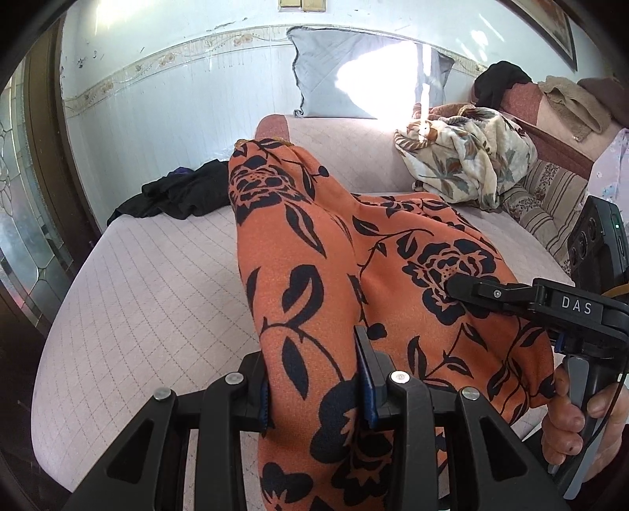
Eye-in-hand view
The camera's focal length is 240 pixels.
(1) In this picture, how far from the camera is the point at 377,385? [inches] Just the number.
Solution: 2.9
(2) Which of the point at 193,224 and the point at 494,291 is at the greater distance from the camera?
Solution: point at 193,224
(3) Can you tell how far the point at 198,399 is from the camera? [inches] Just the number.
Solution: 2.7
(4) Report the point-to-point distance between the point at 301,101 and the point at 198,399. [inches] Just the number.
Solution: 32.5
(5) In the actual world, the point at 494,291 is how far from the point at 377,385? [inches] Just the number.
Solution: 4.4
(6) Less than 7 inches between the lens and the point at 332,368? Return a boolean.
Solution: True
